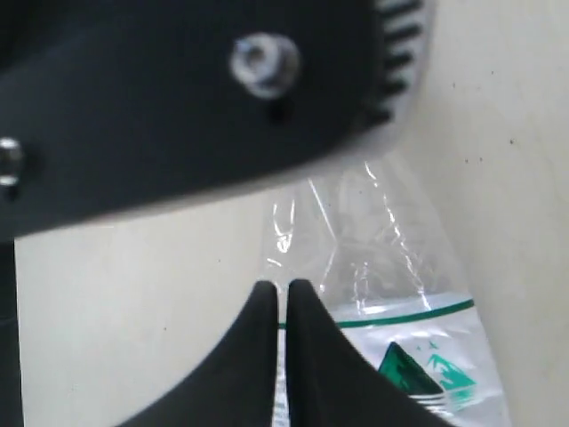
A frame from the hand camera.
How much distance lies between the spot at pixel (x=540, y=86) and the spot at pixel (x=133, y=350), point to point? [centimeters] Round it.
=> About 23 centimeters.
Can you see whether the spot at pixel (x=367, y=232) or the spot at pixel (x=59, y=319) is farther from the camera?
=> The spot at pixel (x=59, y=319), I'd say.
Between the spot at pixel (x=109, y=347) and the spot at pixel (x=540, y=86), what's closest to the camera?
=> I'd say the spot at pixel (x=540, y=86).
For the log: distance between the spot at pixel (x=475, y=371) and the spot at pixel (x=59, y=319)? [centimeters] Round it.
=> 24 centimeters
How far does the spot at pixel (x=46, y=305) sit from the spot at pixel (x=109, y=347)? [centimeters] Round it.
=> My estimate is 6 centimeters.
